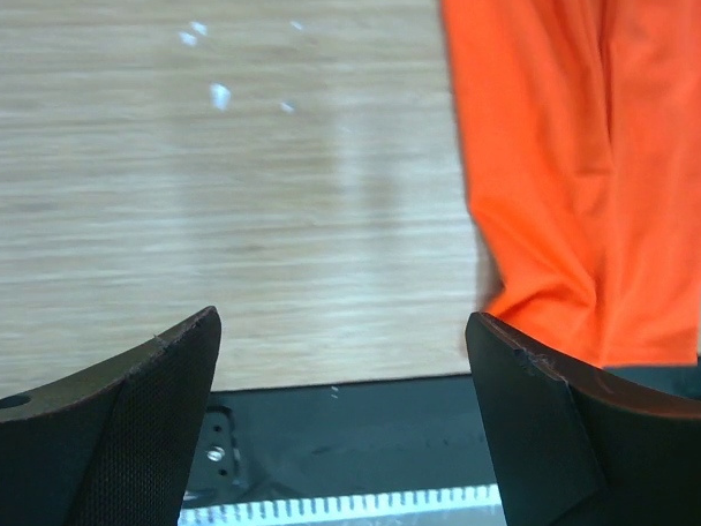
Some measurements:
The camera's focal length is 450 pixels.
Question: Which object has the greater depth, pixel (464, 37) or pixel (126, 415)?
Answer: pixel (464, 37)

Question: closest to cam between pixel (700, 357) and pixel (73, 487)?
Answer: pixel (73, 487)

Question: Does the gap between the lens and pixel (359, 421) exceed 7 inches? Return a boolean.
Answer: true

